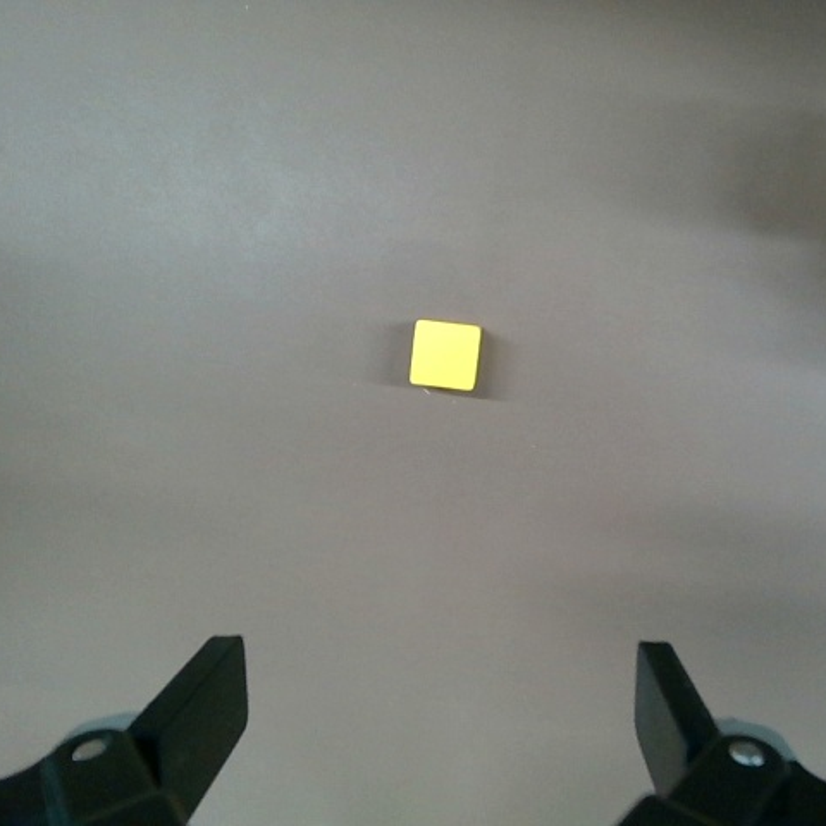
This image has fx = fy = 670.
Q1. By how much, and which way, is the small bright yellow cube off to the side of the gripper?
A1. Left: 2.0cm.

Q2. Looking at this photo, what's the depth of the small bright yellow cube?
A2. 51.4cm.

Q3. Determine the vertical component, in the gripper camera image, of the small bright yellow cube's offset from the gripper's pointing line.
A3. Up: 7.0cm.

